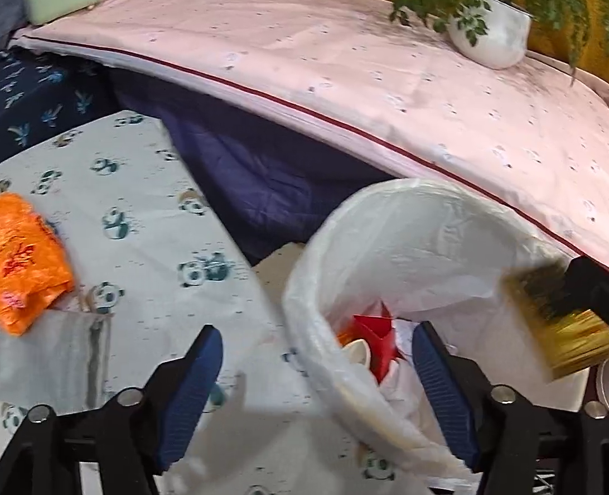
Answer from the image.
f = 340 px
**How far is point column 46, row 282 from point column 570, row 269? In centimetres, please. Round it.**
29 centimetres

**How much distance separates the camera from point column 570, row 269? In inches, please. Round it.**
Point column 570, row 269 sits about 5 inches away.

